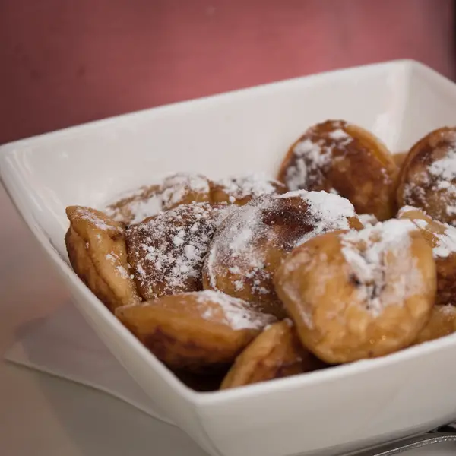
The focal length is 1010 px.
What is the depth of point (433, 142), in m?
0.386
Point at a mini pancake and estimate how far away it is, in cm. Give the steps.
Position in the image: (195, 328)
Opposite edges: (119, 319), (273, 322)
Size in pixels = √((273 - 119)² + (322 - 319)²) = 154 px
Real size ≈ 4.3 cm
Distance = focal length · real size / size in pixels = 1010 · 4.3 / 154 = 28.2 cm
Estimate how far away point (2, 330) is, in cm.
37.2
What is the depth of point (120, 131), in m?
0.401
